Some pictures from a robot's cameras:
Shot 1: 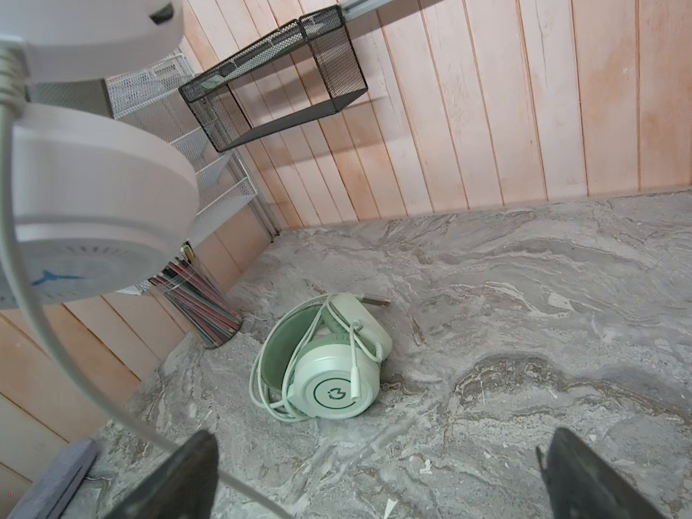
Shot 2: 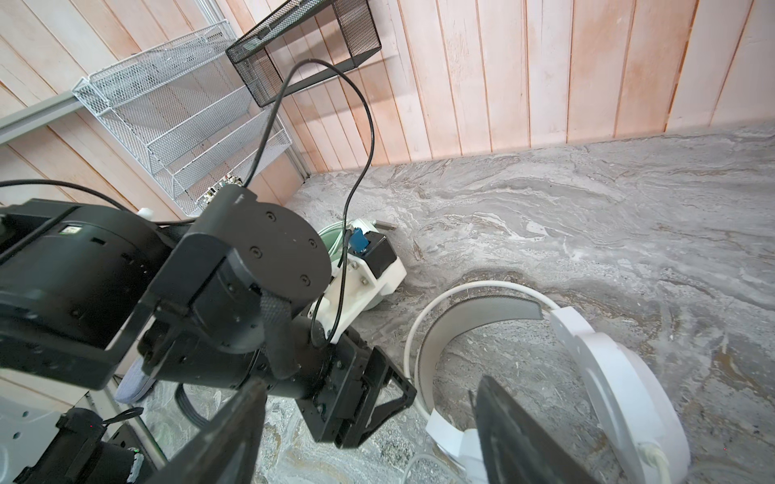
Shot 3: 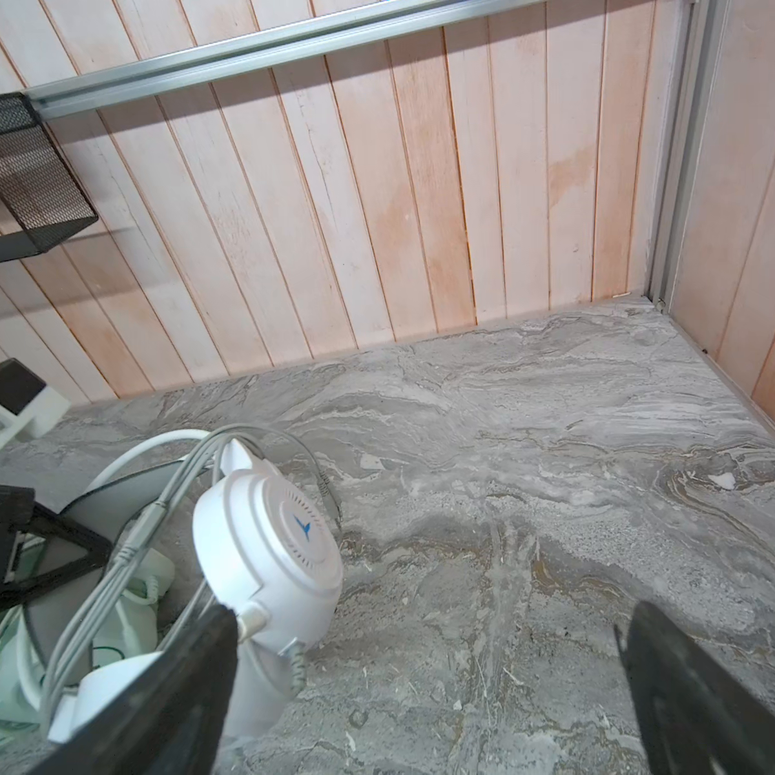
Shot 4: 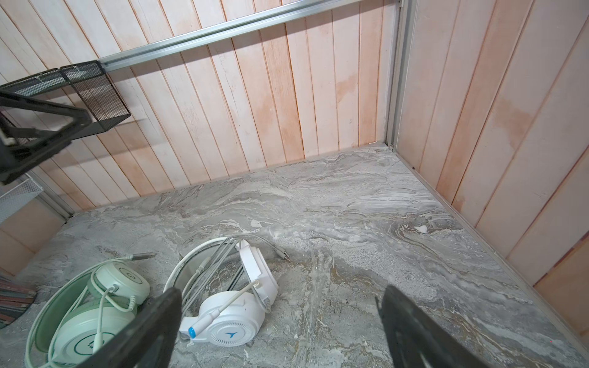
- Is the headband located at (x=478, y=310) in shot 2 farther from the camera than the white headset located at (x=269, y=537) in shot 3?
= yes
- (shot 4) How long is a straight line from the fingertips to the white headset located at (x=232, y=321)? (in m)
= 0.239
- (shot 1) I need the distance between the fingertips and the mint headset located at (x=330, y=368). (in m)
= 0.305
